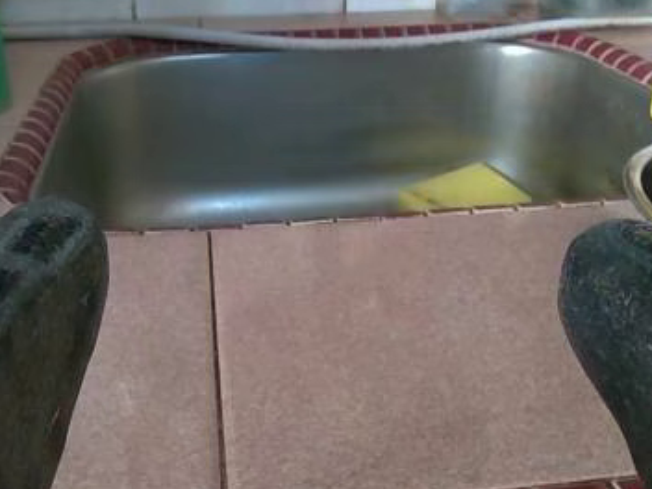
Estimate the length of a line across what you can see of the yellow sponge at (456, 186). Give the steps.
Real size ≈ 9.2 cm
Endpoints: (405, 190), (512, 182)
Apparent size = √((512 - 405)² + (190 - 182)²) = 107 px
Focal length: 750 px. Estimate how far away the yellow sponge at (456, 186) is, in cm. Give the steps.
Depth = focal length × real size / apparent size = 750 × 9.2 / 107 = 64.5 cm
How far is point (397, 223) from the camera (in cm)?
30.8
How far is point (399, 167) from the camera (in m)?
0.661
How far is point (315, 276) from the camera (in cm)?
27.1
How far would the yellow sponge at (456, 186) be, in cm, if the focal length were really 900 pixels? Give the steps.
Depth = focal length × real size / apparent size = 900 × 9.2 / 107 = 77.4 cm
